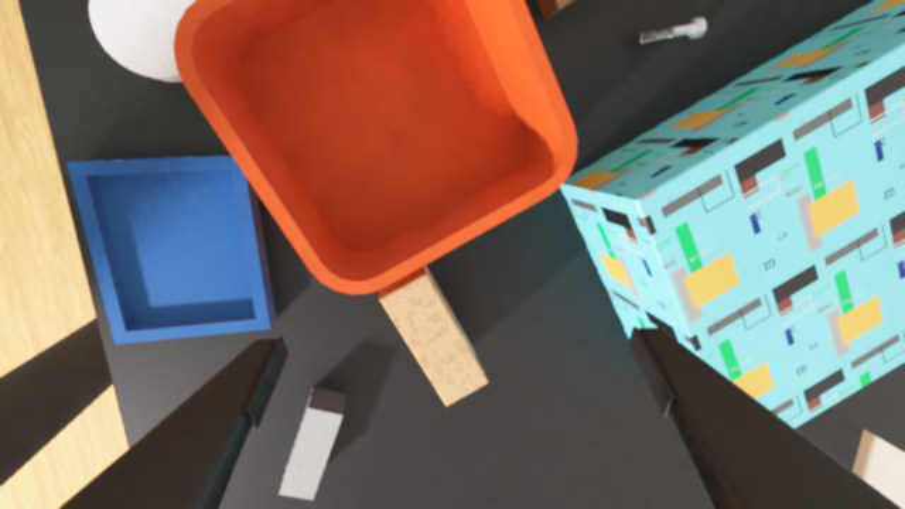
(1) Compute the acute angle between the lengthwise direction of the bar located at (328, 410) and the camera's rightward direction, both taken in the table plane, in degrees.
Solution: ~69°.
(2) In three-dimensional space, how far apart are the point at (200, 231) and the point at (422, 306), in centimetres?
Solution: ~13.4 cm.
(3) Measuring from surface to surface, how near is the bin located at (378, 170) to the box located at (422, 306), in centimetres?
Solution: ~0.9 cm.
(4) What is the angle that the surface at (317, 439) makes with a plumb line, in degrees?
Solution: ~90°.
